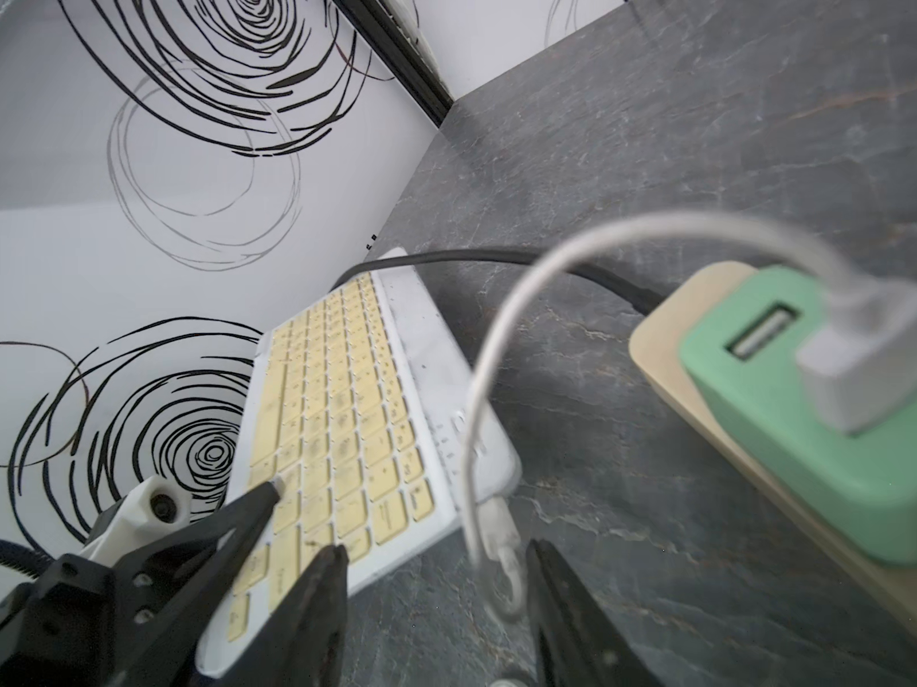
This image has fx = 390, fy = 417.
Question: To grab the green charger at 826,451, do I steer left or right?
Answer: Right, I think.

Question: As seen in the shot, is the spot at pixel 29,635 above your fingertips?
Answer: No.

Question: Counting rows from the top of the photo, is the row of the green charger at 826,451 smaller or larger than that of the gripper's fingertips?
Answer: The row number is smaller for the green charger at 826,451.

